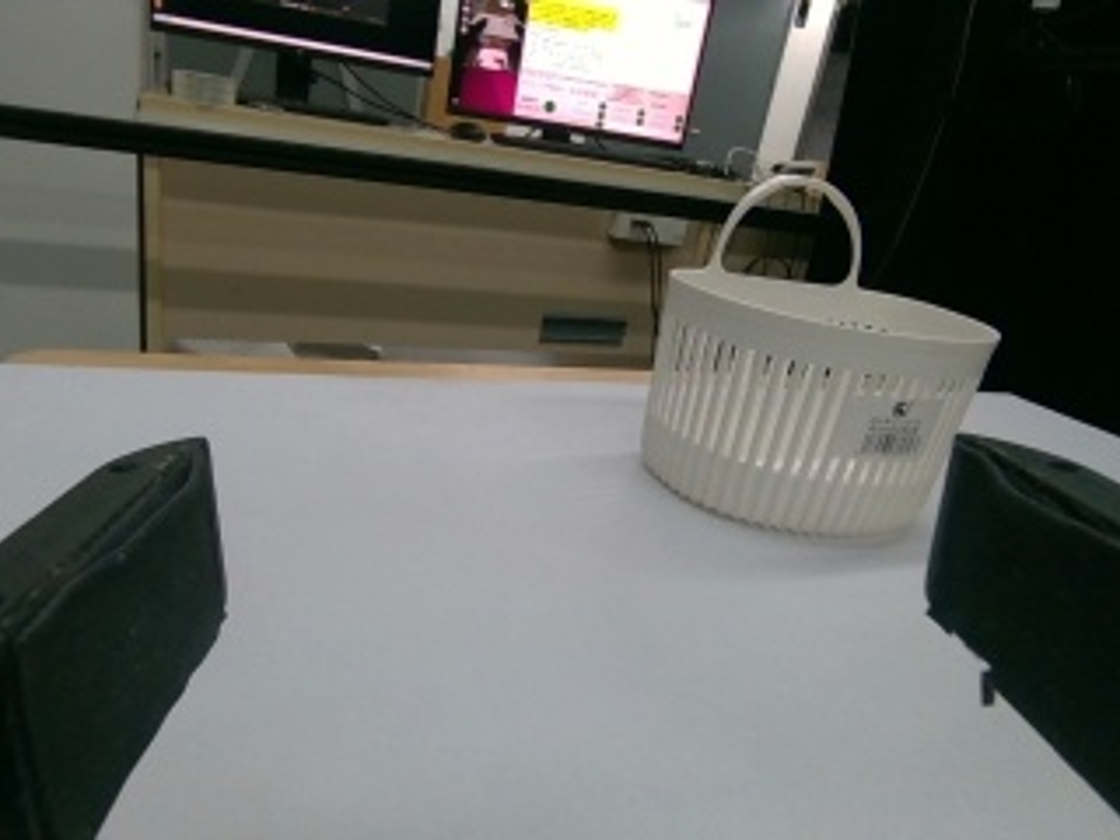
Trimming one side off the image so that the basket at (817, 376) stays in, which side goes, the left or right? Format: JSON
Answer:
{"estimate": "left"}
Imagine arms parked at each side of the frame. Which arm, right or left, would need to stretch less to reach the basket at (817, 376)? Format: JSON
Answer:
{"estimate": "right"}
